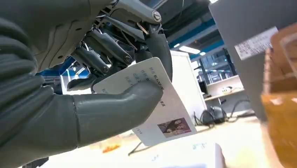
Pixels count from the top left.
Guess how far the spot at (253, 53) is from the lens.
Answer:
About 9.8 inches.
Compared with the spot at (225, 19), is the spot at (280, 11) closer to the camera?
Answer:
Yes.
Report the depth value at the spot at (235, 17).
Answer:
About 10.0 inches.
Say how far the spot at (225, 19) is from the spot at (276, 12).
Answer:
About 2.7 inches.
